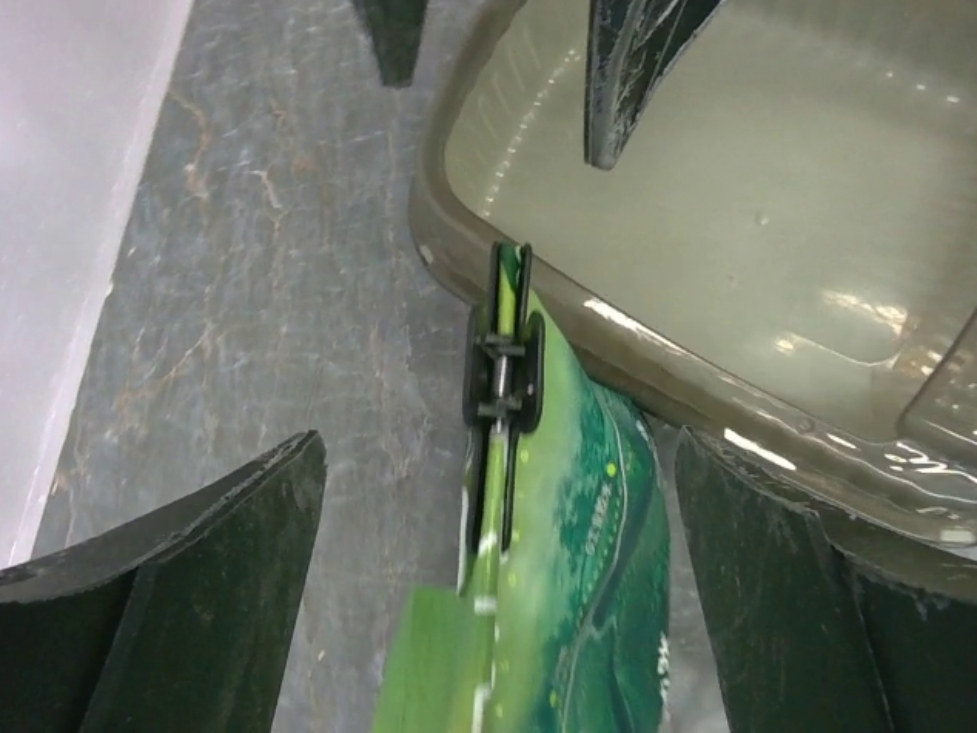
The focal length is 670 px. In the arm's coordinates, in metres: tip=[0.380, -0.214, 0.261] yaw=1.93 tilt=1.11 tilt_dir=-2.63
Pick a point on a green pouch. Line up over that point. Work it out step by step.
Green pouch: at (532, 655)
Spot straight below the gripper: (582, 470)
Gap right in the picture: about -0.016 m
Gap up in the picture: about -0.063 m
Picture right, in the arm's axes = (cos(yaw), sin(yaw)) = (cos(1.93), sin(1.93)) = (-0.352, 0.936)
Picture up, in the arm's axes = (-sin(yaw), cos(yaw)) = (-0.936, -0.352)
Move = gap right * picture right + gap up * picture up = -0.016 * (-0.352, 0.936) + (-0.063) * (-0.936, -0.352) = (0.065, 0.007) m
Target = tip + move = (0.380, -0.214) + (0.065, 0.007) = (0.445, -0.207) m
Distance to move = sqrt(0.065^2 + 0.007^2) = 0.065 m
Already lined up (within 0.02 m)? 0.065 >= 0.02, so no
